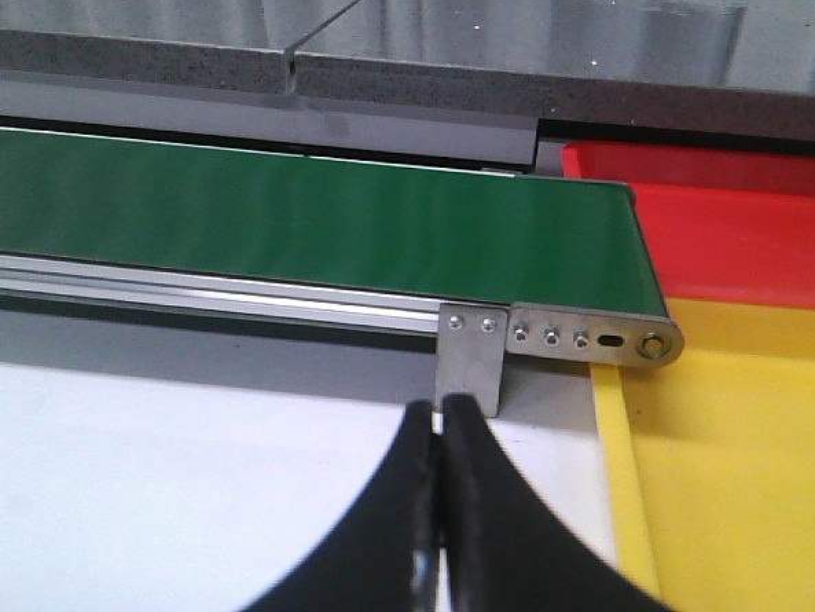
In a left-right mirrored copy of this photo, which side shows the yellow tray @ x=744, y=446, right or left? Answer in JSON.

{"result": "left"}

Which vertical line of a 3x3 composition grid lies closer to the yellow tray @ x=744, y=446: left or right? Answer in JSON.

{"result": "right"}

